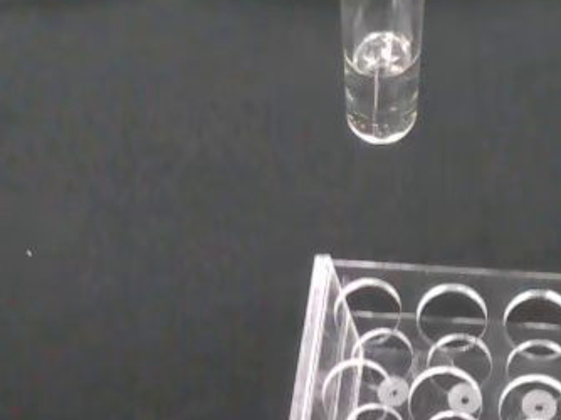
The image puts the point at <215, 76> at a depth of 43.8 cm.
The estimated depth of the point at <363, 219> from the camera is 38.9 cm.
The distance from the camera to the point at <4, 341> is 39.3 cm.
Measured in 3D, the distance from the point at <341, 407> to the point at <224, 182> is 11.9 cm.
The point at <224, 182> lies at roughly 40.9 cm from the camera.
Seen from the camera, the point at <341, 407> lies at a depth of 32.5 cm.
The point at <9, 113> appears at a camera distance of 45.0 cm.
